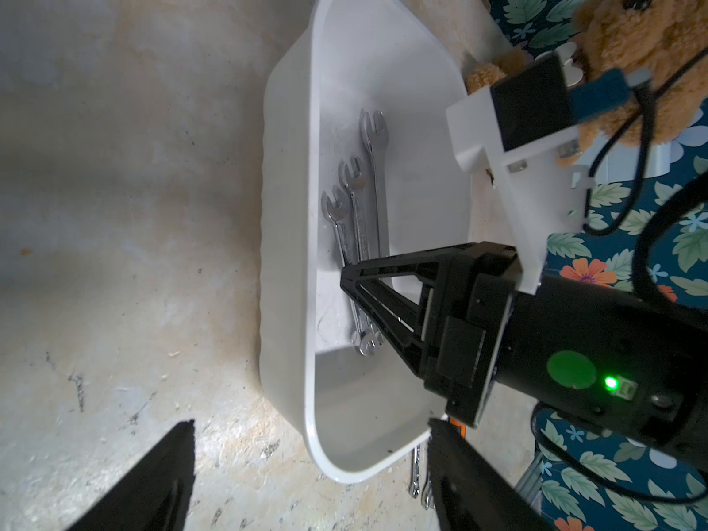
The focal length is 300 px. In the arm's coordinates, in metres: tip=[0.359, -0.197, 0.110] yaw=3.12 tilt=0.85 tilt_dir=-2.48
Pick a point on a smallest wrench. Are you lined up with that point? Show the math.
Smallest wrench: pixel (336, 221)
Spot straight below the gripper: (210, 365)
Gap right in the image ~ 0.089 m
Gap up in the image ~ 0.085 m
Image right, in the arm's axes = (cos(yaw), sin(yaw)) = (cos(3.12), sin(3.12)) = (-1.000, 0.022)
Image up, in the arm's axes = (-sin(yaw), cos(yaw)) = (-0.022, -1.000)
Move = gap right * image right + gap up * image up = 0.089 * (-1.000, 0.022) + 0.085 * (-0.022, -1.000) = (-0.091, -0.083) m
Target = tip + move = (0.359, -0.197) + (-0.091, -0.083) = (0.268, -0.280) m
Length of the move = sqrt((-0.091)**2 + (-0.083)**2) = 0.123 m
Lined up (within 0.02 m)? 0.123 >= 0.02, so no
